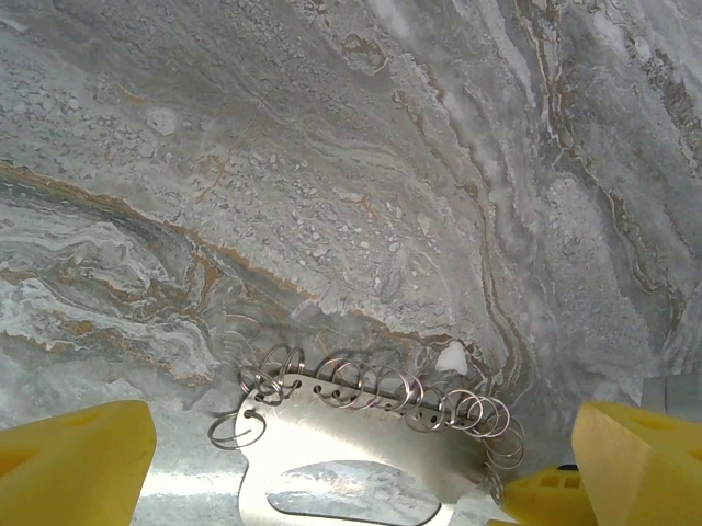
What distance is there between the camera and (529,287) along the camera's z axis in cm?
25.1

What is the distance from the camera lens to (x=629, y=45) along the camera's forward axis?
269mm

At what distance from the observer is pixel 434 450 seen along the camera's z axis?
0.760 feet

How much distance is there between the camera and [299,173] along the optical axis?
0.189 meters

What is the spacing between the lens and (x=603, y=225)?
27.3 centimetres

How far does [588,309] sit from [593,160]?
0.094 metres

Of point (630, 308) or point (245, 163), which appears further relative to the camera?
point (630, 308)

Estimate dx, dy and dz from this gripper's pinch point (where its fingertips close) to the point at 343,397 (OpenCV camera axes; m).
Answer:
(-0.007, 0.029, 0.113)

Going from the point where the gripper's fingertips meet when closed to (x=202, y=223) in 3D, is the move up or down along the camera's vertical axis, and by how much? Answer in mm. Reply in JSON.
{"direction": "up", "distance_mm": 52}

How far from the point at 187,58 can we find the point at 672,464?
18.9 cm

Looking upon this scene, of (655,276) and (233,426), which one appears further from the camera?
(655,276)

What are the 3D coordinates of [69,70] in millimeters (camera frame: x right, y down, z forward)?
(-102, -69, 151)

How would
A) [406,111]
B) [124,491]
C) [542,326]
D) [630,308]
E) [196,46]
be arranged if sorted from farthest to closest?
[630,308] > [542,326] > [406,111] > [196,46] > [124,491]

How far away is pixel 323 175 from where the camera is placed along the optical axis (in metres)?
0.193

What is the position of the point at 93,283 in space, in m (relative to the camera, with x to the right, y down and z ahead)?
(-0.099, 0.007, 0.160)

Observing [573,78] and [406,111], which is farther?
[573,78]

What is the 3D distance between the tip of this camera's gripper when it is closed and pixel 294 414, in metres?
0.113

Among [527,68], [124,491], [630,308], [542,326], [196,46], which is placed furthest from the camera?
[630,308]

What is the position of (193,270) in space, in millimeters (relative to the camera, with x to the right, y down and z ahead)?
(-66, 3, 174)

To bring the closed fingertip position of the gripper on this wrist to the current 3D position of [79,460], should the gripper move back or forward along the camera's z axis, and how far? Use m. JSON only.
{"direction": "back", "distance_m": 0.021}

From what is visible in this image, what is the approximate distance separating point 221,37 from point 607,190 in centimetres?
24.0

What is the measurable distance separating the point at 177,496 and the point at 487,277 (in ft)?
0.600

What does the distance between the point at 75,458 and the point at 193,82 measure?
143mm

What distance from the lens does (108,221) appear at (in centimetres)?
16.0

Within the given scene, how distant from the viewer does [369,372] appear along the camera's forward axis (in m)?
0.212

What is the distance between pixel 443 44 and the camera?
213 mm

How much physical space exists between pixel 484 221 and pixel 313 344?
11.3cm
